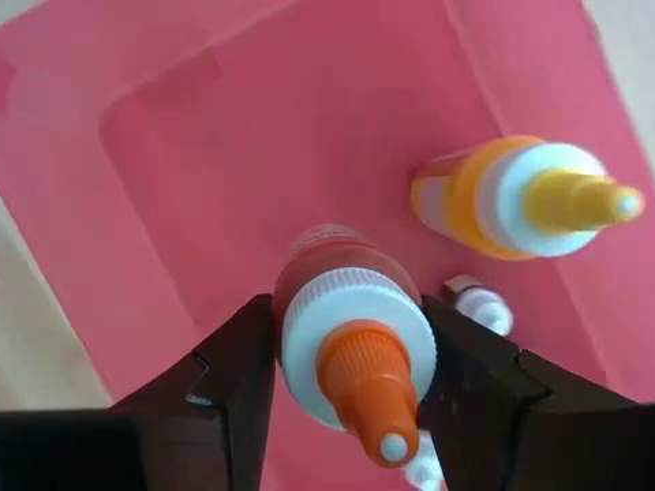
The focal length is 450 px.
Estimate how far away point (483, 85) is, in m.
0.19
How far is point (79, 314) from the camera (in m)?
0.22
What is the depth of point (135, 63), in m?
0.20
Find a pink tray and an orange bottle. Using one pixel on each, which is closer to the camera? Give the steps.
Pink tray: pixel (188, 127), depth ≈ 20.2 cm
Orange bottle: pixel (358, 343), depth ≈ 7.6 cm
Compare the depths: 7.6 < 20.2
Closer: orange bottle
